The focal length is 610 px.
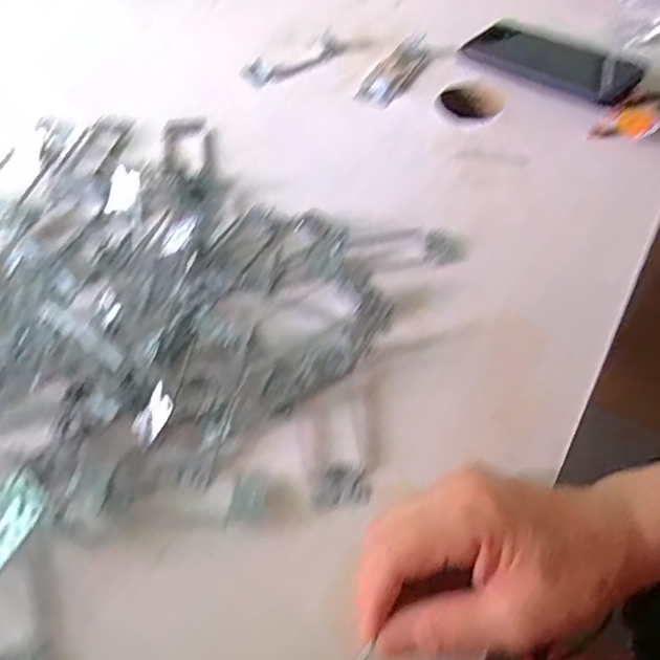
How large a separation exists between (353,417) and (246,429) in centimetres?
6.6

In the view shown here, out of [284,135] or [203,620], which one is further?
[284,135]

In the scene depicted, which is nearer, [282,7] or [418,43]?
[418,43]

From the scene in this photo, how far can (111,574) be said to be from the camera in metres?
0.326

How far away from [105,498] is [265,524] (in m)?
0.093

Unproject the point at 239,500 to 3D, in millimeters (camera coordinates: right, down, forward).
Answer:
(-52, 97, 348)

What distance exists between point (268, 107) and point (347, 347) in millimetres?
290

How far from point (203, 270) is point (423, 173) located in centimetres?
21.3

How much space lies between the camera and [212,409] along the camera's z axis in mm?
377

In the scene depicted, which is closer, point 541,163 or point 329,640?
point 329,640

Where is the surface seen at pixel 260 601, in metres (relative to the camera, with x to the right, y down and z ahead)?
(-0.037, 0.143, 0.322)

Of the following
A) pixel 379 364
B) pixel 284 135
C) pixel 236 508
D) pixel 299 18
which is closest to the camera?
pixel 236 508

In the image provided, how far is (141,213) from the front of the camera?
18.56 inches

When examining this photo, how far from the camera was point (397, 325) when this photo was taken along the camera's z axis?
41.8 cm

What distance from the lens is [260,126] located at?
22.68 inches

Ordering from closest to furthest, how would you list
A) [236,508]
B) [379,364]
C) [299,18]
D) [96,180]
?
[236,508]
[379,364]
[96,180]
[299,18]

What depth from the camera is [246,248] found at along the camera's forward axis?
0.473 m

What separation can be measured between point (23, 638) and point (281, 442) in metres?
0.165

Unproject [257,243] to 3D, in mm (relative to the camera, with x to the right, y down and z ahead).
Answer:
(-57, -67, 473)

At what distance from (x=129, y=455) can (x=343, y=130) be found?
341 millimetres

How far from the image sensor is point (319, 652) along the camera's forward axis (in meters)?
0.315

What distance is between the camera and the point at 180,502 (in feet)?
1.150

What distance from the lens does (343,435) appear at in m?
0.372
